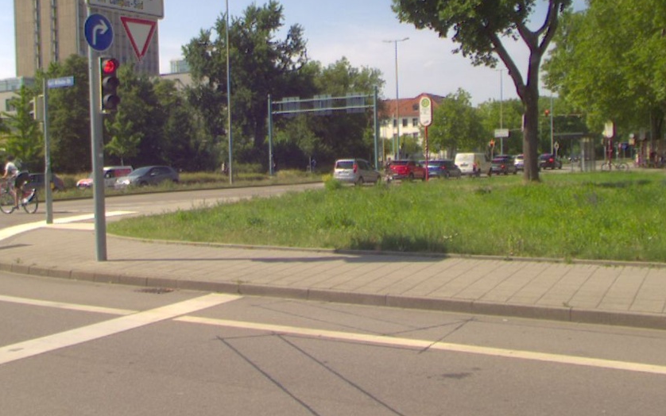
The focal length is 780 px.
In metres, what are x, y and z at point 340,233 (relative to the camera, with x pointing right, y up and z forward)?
(0.11, -0.44, 14.40)

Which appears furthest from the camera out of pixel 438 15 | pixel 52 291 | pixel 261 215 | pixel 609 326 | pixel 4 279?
pixel 438 15

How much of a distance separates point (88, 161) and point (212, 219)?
64.3 meters

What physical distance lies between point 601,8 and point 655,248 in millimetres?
42051

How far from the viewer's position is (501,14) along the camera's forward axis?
25137 millimetres

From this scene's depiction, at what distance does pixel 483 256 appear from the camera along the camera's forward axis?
38.5 feet

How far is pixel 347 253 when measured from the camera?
41.0ft

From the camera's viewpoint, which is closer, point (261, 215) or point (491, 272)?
point (491, 272)

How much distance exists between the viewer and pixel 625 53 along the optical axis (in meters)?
49.0

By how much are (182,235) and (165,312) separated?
6183mm

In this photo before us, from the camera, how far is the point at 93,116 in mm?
66331

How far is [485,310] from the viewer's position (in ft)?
28.4

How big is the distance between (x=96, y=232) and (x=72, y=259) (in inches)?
159

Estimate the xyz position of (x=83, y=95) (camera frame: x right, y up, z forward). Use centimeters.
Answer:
(-2226, 963, 6732)

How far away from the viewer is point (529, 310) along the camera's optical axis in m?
8.51

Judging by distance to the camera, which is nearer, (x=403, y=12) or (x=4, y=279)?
(x=4, y=279)

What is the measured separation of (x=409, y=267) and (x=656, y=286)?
307 cm

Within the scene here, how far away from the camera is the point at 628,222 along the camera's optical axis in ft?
44.8

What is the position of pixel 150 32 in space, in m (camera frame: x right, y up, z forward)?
(-3.06, 2.83, 12.73)

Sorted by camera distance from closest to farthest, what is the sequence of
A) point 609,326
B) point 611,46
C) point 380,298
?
point 609,326 → point 380,298 → point 611,46

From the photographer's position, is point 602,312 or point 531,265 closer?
point 602,312

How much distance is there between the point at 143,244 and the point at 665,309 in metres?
8.96

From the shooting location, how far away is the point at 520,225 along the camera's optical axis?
1419 centimetres
